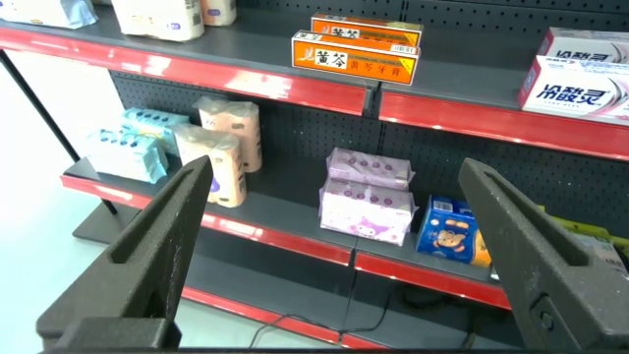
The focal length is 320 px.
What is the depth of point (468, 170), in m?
0.125
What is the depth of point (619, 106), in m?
0.374
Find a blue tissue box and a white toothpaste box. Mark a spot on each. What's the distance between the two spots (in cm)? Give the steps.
Blue tissue box: pixel (144, 122), depth ≈ 82.4 cm
White toothpaste box: pixel (575, 88), depth ≈ 37.5 cm
Difference in the image plane ≈ 74.5 cm
Depth difference = 82.4 − 37.5 = 44.9 cm
Distance = √(difference in the image plane² + depth difference²) = √(74.5² + 44.9²) = 87.0 cm
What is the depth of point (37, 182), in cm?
144.7
